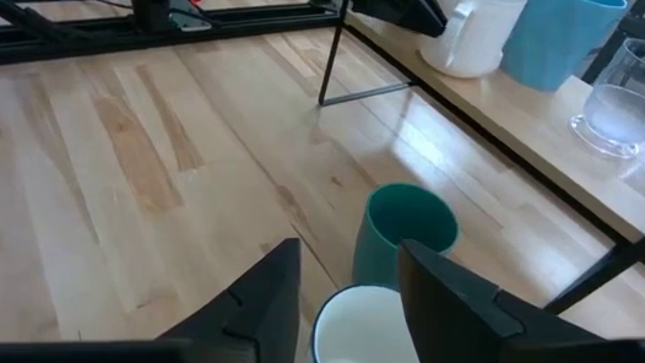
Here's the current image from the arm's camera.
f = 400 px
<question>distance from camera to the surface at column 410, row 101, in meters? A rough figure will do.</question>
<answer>0.66</answer>
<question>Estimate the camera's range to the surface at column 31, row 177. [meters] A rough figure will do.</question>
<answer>0.41</answer>
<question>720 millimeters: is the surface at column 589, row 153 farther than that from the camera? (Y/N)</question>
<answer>N</answer>
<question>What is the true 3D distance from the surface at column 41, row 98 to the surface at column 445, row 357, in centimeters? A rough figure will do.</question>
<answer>58</answer>
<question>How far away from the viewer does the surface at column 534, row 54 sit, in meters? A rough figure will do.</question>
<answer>0.42</answer>
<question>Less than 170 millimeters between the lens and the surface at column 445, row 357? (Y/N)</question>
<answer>Y</answer>
